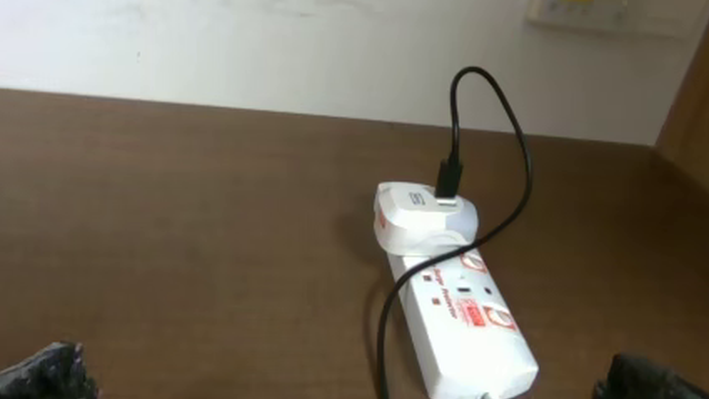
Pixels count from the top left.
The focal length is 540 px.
**Give me the depth of the spot at pixel x=170, y=39. [mm] Answer in a sentence.**
The camera is 561 millimeters from the spot at pixel x=170, y=39.

**Quick one: depth of the spot at pixel x=82, y=49 (mm)? Tell me briefly.**
Approximately 551 millimeters.

**Tell me the distance from the viewpoint to the spot at pixel x=282, y=196. [mm] Answer in a sentence.**
That's 471 millimeters.

**Depth reading at the spot at pixel x=382, y=92 (mm)? Tell me briefly.**
About 634 millimeters.

**What is the depth value of the spot at pixel x=551, y=297 (mm)? Tell me briefly.**
Estimated at 412 millimeters.

**What depth would a depth sensor at the camera report for the spot at pixel x=244, y=219 (mm)? Tell me briefly.**
Somewhere near 432 millimeters.

